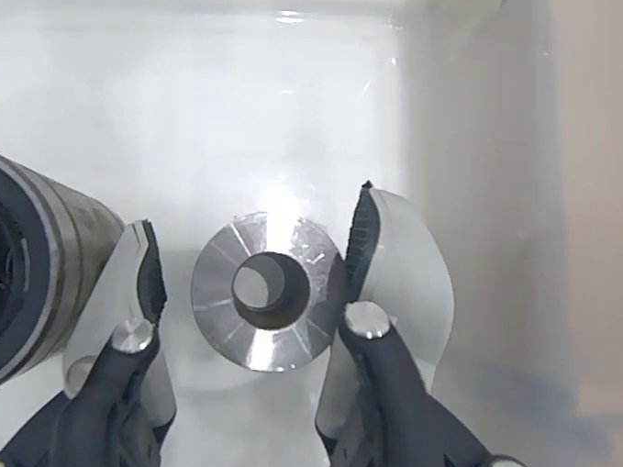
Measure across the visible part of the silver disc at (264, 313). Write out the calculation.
True span ≈ 3.7 cm
Opposite edges: (256, 369), (280, 217)
Span in pixels = √((280 − 256)² + (369 − 217)²) = 154 px
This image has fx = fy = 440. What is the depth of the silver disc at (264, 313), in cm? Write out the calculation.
Depth = focal length × true span / span in pixels = 440 × 3.7 / 154 = 10.6 cm
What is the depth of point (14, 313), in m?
0.084
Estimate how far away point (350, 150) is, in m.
0.161
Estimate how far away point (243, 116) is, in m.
0.160
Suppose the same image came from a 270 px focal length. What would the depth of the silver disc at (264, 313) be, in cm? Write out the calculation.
Depth = focal length × true span / span in pixels = 270 × 3.7 / 154 = 6.5 cm
